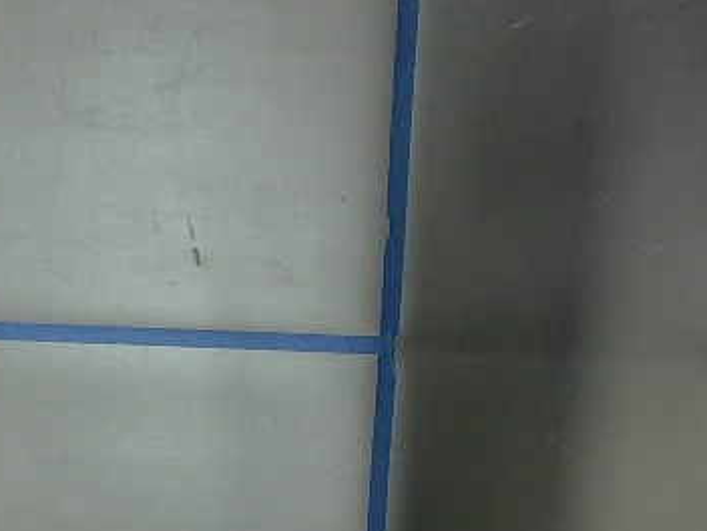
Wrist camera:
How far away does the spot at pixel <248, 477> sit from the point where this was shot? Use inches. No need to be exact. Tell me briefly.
Around 20 inches.
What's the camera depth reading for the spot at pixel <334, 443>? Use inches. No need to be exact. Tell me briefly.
Looks like 20 inches.
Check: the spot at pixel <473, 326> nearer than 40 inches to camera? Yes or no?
Yes.
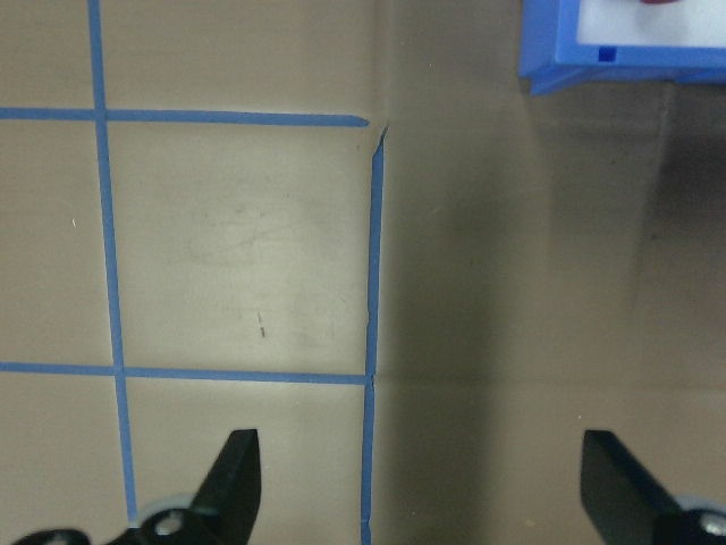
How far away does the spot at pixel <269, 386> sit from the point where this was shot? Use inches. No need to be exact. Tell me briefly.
Around 20 inches.
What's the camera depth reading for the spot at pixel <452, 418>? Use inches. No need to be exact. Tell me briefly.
Looks like 20 inches.
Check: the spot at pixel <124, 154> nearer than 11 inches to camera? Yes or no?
No.
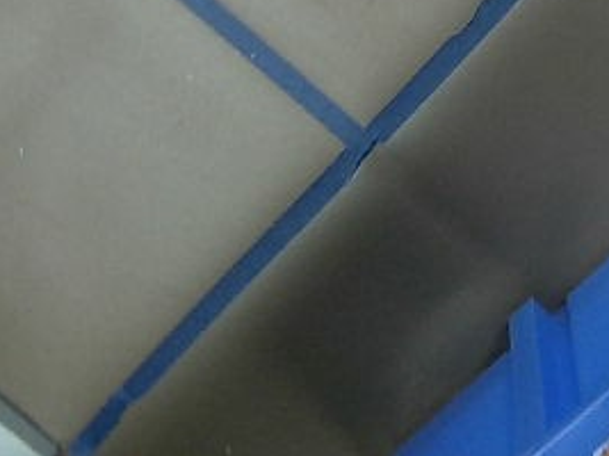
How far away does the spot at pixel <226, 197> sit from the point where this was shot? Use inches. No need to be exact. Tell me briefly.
Around 17 inches.
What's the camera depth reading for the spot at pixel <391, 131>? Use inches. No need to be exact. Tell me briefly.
Looks like 16 inches.
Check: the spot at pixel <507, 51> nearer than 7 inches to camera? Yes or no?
No.
